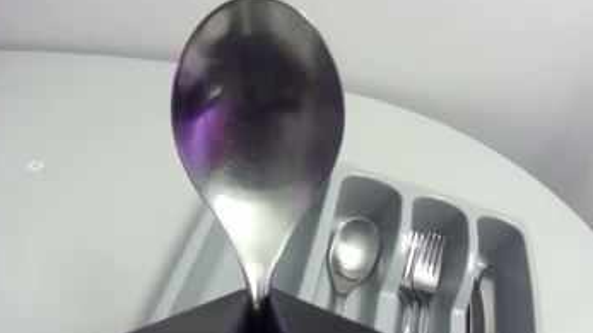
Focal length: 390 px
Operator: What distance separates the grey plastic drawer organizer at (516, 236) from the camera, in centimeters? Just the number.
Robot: 32.4
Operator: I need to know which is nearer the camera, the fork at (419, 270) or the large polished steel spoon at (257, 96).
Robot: large polished steel spoon
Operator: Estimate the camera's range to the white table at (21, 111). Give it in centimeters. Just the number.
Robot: 42.4
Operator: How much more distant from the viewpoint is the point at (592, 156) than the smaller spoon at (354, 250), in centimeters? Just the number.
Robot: 25.9
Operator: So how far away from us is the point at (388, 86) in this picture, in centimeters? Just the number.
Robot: 57.2
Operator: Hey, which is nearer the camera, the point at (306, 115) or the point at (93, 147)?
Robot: point at (306, 115)
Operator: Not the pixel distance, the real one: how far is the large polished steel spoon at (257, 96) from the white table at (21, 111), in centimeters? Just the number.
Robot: 49.0
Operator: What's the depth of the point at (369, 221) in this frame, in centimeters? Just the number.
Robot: 34.7
